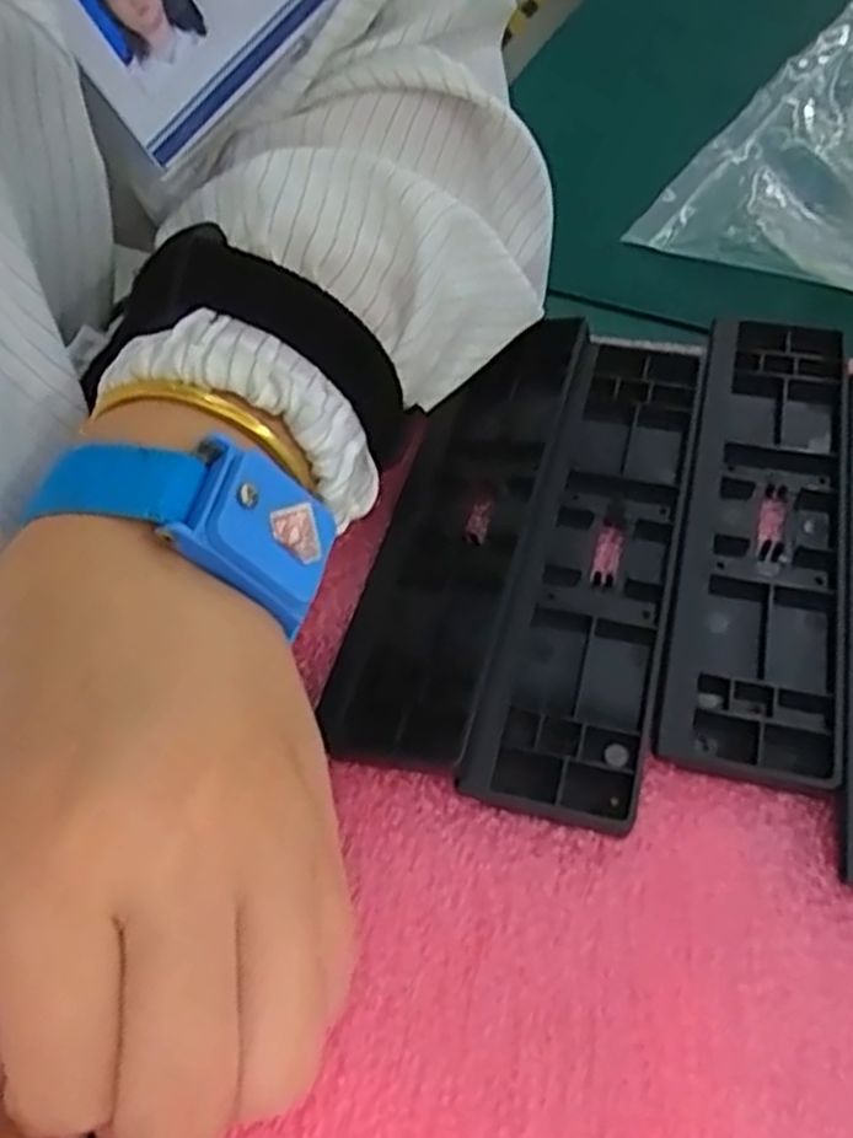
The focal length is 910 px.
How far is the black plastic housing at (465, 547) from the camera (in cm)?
26.1
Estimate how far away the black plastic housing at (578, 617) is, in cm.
25.4
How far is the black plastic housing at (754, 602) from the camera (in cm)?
25.7
